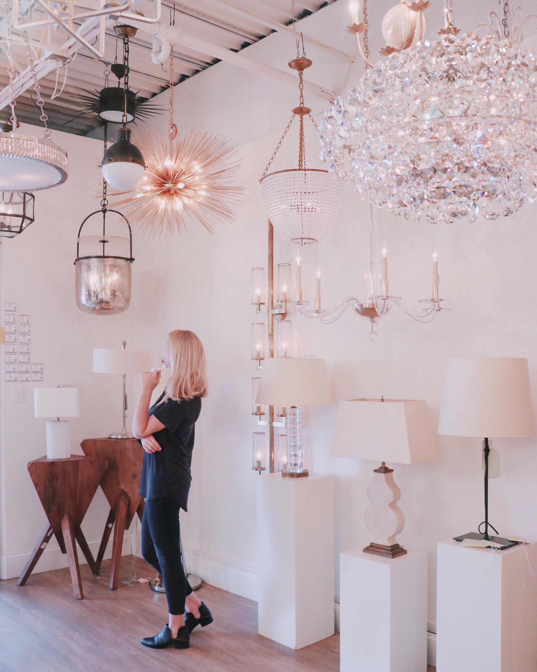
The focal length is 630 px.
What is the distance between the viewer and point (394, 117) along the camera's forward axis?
1.31 m

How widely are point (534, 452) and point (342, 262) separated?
1.40m

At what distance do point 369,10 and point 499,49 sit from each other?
2372 millimetres

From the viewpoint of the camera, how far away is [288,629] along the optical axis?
3.12 m

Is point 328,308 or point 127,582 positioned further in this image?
point 127,582

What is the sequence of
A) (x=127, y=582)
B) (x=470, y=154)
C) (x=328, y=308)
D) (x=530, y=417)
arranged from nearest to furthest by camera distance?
(x=470, y=154)
(x=530, y=417)
(x=328, y=308)
(x=127, y=582)

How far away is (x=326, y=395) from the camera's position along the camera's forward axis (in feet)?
10.5

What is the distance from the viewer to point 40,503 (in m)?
4.38

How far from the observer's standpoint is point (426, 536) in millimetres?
3004

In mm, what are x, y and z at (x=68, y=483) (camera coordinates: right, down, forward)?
(-1298, 956, 4109)

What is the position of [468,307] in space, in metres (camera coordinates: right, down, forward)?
(0.91, -0.13, 2.89)

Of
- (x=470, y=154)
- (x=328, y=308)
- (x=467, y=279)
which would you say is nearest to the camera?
(x=470, y=154)

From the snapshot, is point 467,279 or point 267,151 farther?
point 267,151

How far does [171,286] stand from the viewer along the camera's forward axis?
15.1 feet

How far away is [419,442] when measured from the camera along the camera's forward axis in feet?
8.73

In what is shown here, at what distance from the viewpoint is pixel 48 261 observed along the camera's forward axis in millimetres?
4598

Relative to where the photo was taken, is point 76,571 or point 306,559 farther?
point 76,571

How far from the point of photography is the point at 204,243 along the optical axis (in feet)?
14.2

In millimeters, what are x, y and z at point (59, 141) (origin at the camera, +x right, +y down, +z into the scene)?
(-1551, -1442, 4691)

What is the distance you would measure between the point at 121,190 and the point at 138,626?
102 inches

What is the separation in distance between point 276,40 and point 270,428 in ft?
7.71

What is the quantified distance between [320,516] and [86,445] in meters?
1.92

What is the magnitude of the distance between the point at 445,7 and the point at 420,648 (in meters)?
2.52
